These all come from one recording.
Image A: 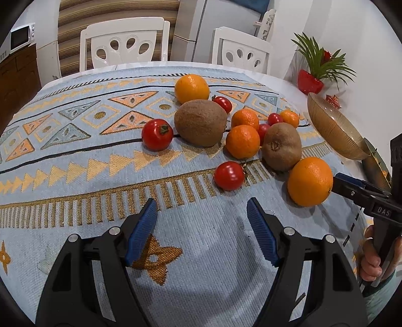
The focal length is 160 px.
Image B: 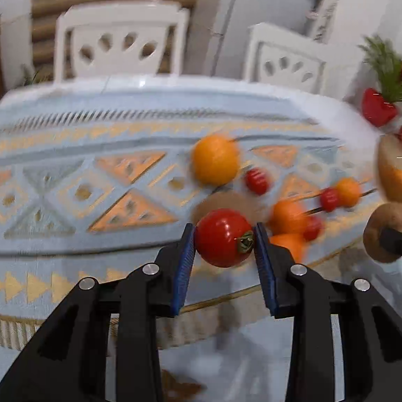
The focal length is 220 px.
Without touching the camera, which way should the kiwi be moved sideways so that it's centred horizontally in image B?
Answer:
left
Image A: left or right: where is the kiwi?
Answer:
right
